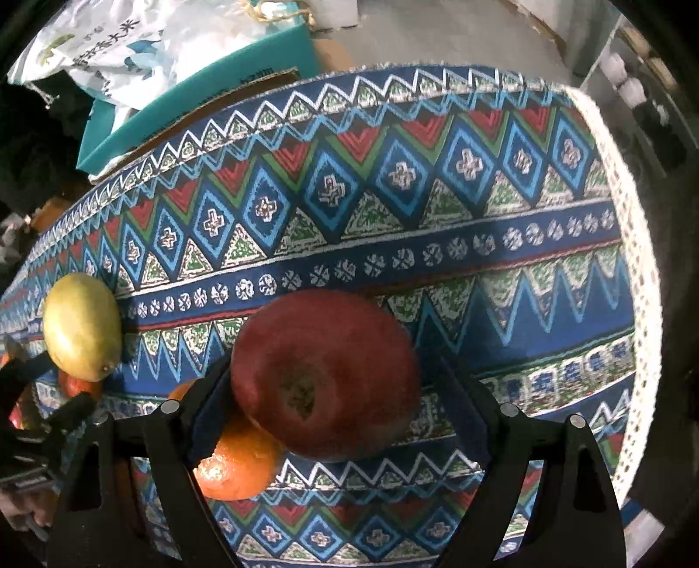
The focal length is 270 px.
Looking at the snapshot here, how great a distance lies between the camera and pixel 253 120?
12.6 centimetres

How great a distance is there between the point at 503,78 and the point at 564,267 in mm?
113

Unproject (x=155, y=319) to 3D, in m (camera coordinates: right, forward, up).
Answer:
(-0.121, 0.148, -0.024)

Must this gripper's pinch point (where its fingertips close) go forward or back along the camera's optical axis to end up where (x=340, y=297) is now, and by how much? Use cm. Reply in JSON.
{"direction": "back", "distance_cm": 4.0}

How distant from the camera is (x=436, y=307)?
0.398ft

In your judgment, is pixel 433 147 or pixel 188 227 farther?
pixel 188 227

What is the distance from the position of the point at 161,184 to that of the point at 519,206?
207 mm

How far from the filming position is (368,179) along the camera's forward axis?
5.01 inches

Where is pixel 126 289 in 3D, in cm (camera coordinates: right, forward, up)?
(-15.4, 15.3, -0.5)

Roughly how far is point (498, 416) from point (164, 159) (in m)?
0.212

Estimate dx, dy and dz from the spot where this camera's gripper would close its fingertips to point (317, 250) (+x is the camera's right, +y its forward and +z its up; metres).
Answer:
(-0.011, 0.004, 0.053)

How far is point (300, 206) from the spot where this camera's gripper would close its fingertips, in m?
0.078

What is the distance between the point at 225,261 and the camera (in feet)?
0.463

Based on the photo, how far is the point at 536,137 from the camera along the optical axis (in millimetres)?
103

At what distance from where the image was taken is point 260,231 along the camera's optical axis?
13.8 cm

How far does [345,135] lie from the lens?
0.409 ft

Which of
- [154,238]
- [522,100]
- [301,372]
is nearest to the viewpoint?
[301,372]

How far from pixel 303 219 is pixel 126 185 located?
0.135 m

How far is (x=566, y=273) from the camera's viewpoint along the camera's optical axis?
0.335 feet

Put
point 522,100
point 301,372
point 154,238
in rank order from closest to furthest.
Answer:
point 301,372, point 522,100, point 154,238

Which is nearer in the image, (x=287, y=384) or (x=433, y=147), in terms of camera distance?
(x=287, y=384)

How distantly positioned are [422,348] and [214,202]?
13.6 cm

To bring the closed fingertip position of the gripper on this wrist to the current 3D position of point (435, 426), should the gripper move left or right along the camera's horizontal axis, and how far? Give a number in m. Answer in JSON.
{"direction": "right", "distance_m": 0.047}

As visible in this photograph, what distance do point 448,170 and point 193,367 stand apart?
181 millimetres

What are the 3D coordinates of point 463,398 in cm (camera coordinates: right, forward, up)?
(4.3, 8.0, -4.0)

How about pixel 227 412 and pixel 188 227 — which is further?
pixel 188 227

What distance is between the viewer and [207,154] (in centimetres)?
13.1
